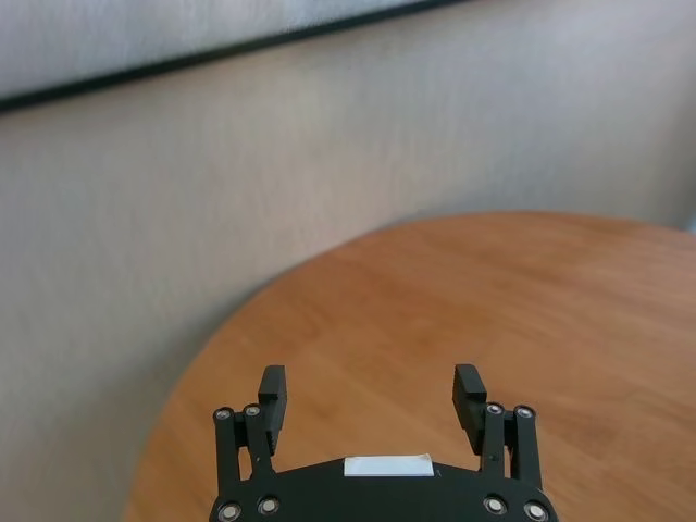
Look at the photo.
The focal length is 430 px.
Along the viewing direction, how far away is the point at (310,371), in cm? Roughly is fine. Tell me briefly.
The point at (310,371) appears at a camera distance of 38cm.

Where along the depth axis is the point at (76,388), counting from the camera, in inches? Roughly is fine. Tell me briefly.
Relative to the camera, the point at (76,388) sits at a depth of 18in.

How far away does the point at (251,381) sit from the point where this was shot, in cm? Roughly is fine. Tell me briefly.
The z-distance from the camera to the point at (251,381) is 38cm.

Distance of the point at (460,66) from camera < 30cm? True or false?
false

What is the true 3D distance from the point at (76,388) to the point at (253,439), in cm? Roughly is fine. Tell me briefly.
A straight line from the point at (76,388) to the point at (253,439) would be 42cm long.

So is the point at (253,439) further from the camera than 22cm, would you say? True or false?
false

